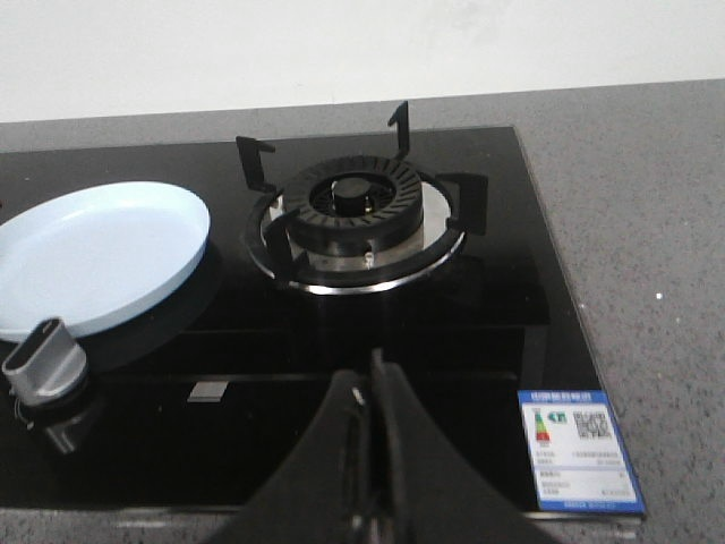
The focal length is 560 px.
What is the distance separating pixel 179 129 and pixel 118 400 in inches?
16.38

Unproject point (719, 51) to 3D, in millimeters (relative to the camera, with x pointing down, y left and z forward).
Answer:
(-231, -402, 626)

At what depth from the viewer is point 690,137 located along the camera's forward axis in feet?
1.744

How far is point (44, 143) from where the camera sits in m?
0.662

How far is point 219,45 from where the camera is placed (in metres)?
0.655

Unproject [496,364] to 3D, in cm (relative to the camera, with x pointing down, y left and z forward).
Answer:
(6.1, -7.9, 32.2)

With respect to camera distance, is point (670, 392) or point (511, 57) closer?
point (670, 392)

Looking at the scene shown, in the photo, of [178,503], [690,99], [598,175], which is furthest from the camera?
[690,99]

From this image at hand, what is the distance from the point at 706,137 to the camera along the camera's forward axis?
0.529 meters

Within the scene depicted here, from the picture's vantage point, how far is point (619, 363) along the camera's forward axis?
0.324 metres

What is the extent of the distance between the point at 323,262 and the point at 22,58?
529 millimetres

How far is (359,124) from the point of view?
0.635 metres

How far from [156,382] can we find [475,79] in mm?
507

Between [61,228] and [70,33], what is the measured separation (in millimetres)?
307

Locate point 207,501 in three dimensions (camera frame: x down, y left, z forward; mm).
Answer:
(118, 73, 273)

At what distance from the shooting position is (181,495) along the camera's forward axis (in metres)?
0.276

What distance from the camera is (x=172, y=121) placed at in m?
0.684

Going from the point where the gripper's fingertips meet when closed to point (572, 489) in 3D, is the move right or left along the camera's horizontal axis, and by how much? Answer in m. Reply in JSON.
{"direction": "right", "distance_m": 0.095}

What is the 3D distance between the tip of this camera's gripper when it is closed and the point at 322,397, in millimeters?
206

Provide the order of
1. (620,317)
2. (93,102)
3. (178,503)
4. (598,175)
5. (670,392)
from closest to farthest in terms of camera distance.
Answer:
(178,503) → (670,392) → (620,317) → (598,175) → (93,102)

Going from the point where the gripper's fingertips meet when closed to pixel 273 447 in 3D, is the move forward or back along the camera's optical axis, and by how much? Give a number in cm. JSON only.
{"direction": "forward", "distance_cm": 17.6}

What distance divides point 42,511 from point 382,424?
10.53 inches

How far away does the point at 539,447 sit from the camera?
0.909ft

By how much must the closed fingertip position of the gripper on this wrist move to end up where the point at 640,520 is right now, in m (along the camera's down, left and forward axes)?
(0.085, -0.123, 0.135)

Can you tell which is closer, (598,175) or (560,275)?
(560,275)

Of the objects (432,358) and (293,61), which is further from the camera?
(293,61)

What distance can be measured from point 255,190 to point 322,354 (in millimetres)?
202
